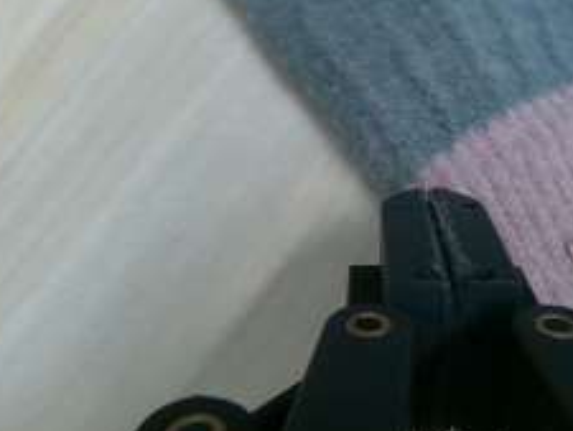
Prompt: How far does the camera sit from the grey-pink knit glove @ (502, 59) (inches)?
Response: Estimated at 4.7 inches.

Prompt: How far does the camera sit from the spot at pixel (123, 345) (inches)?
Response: Estimated at 4.7 inches.

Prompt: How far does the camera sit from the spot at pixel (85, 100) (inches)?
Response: Estimated at 5.1 inches.

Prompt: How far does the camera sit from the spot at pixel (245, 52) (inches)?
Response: Estimated at 5.1 inches.

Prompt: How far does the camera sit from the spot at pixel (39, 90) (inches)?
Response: Estimated at 5.1 inches.

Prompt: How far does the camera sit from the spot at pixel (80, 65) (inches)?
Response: Estimated at 5.2 inches.

